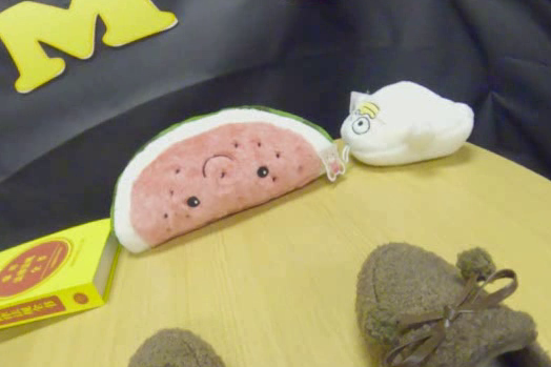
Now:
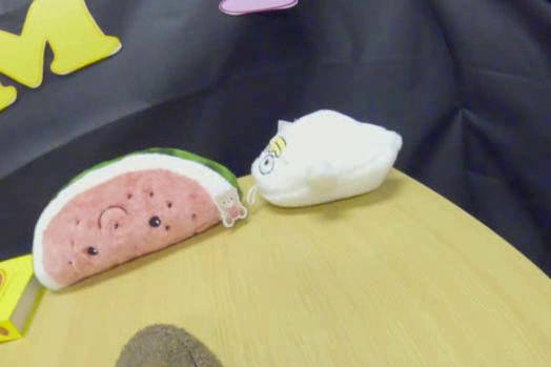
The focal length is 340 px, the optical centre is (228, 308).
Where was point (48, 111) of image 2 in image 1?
[100, 83]
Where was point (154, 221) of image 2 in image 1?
[262, 171]
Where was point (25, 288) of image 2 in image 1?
[103, 250]
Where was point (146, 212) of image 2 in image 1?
[255, 162]
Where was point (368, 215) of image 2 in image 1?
[458, 173]
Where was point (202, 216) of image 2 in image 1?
[307, 168]
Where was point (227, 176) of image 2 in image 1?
[324, 133]
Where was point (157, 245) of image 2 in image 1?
[261, 198]
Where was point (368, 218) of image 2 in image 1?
[459, 176]
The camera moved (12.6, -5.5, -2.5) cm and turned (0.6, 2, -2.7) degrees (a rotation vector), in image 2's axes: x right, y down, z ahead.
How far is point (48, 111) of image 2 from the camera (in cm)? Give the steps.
Match in image 1: (100, 83)
Lens distortion: too large to triangulate
Estimated depth ~ 50.2 cm
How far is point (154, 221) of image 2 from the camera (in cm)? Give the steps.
Match in image 1: (262, 171)
Lens distortion: too large to triangulate
Estimated depth ~ 39.4 cm
